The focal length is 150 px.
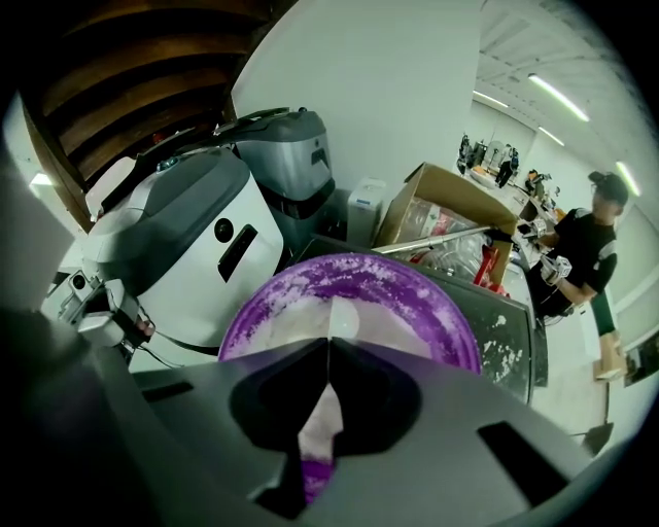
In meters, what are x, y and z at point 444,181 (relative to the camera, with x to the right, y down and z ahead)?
(0.464, -0.320, 0.501)

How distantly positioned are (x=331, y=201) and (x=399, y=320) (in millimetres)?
1016

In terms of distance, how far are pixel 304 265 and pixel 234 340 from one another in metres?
0.073

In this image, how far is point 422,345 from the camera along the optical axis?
0.423 ft

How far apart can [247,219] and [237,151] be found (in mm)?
531

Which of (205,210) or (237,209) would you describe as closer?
(205,210)

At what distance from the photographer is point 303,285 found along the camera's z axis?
0.133 m

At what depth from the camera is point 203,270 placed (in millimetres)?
265

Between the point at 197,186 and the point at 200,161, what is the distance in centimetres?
5.6

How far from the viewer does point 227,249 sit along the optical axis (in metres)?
0.317

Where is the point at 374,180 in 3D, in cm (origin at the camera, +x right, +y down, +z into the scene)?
(28.6, -50.9, 89.8)

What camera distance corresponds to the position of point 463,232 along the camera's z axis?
504 mm

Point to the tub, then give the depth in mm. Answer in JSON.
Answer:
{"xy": [391, 275], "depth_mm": 120}

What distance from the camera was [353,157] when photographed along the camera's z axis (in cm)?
92.1

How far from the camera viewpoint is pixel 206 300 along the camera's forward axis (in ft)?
0.920

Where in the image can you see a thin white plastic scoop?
(342, 320)

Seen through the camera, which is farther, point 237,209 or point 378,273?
point 237,209

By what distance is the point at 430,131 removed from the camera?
64.8 centimetres

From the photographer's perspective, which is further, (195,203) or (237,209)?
(237,209)
